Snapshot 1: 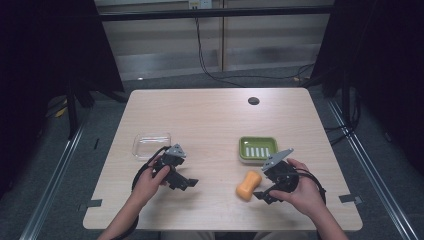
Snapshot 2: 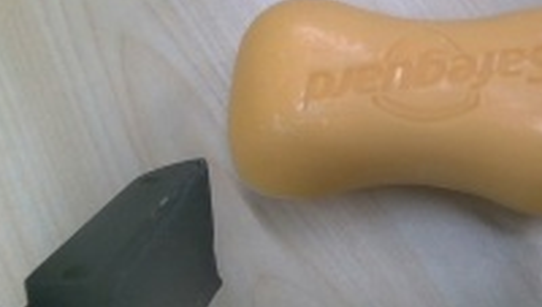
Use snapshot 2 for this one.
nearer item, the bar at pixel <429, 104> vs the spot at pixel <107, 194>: the bar at pixel <429, 104>
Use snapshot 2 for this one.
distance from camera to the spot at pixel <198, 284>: 96 millimeters
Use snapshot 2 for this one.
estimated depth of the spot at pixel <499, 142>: 122 millimeters
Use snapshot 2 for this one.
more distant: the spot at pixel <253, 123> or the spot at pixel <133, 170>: the spot at pixel <133, 170>
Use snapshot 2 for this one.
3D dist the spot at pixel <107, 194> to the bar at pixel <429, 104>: 92 millimeters
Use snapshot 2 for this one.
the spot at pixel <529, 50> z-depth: 123 millimeters
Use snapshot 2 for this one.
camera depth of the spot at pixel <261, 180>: 140 millimeters
